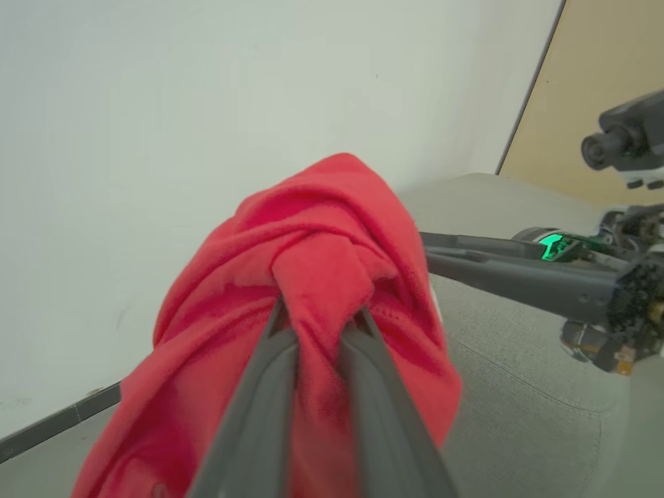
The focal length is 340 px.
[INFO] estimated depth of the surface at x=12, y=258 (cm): 38.1
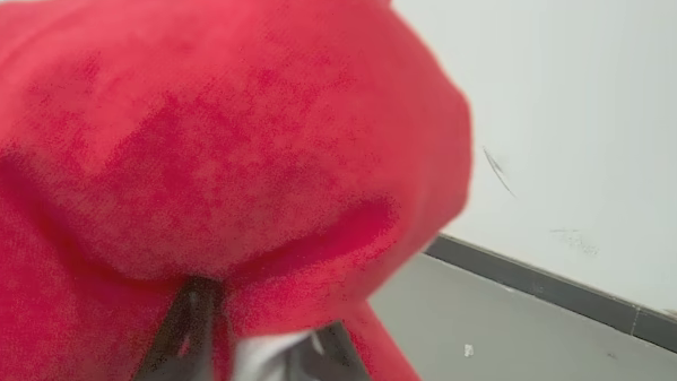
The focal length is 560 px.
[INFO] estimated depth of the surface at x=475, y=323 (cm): 73.3
